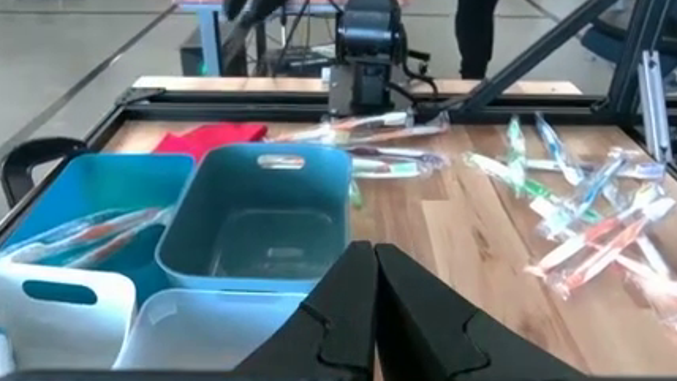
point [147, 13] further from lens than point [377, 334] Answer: yes
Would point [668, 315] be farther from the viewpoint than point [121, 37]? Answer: no
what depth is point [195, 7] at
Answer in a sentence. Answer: I'd estimate 65.9in.
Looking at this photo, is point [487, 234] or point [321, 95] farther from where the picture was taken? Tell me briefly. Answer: Point [321, 95].
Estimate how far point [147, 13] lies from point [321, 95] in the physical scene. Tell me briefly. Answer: Roughly 175.2in in a straight line.
